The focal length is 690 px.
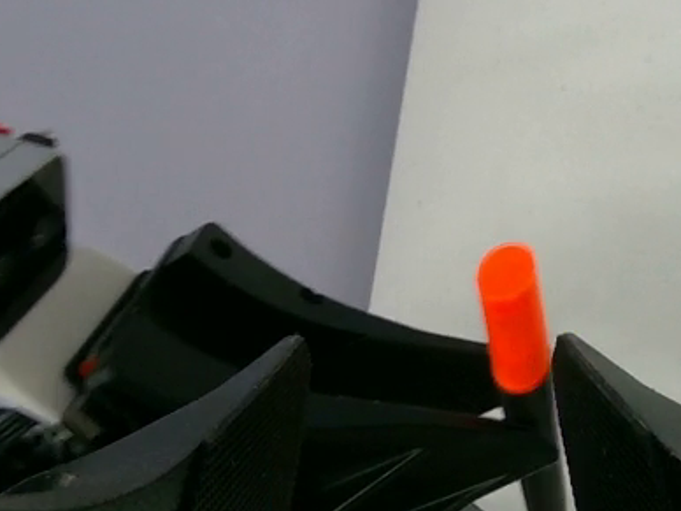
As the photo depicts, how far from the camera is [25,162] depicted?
182 millimetres

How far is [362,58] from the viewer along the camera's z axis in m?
0.789

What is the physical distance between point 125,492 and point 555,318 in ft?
1.401

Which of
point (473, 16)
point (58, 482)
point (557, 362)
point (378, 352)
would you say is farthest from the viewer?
point (473, 16)

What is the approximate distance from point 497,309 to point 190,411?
3.48 inches

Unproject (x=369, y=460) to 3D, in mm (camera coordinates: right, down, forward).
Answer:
(8, 57, 193)

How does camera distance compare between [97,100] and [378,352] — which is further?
[97,100]

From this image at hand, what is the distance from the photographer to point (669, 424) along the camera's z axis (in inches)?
3.60

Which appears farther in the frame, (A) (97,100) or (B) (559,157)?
(A) (97,100)

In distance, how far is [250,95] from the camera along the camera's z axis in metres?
0.752

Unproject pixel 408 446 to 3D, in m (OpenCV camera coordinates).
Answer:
(0.019, 0.053, 0.190)

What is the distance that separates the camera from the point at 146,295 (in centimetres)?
20.8

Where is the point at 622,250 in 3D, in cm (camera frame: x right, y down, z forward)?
(17.6, -0.3, 41.3)

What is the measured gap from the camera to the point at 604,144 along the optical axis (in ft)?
1.444

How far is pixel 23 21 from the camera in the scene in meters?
0.677

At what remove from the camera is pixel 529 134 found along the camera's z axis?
523mm

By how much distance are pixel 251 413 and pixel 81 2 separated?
67.7 centimetres

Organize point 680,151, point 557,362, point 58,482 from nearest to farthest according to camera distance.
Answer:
1. point 58,482
2. point 557,362
3. point 680,151

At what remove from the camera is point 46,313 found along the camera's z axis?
198 mm

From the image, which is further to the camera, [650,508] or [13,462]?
[13,462]

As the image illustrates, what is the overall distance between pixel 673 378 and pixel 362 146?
50.2cm

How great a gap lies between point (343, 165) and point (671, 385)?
497 mm

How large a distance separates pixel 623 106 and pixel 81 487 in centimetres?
42.4
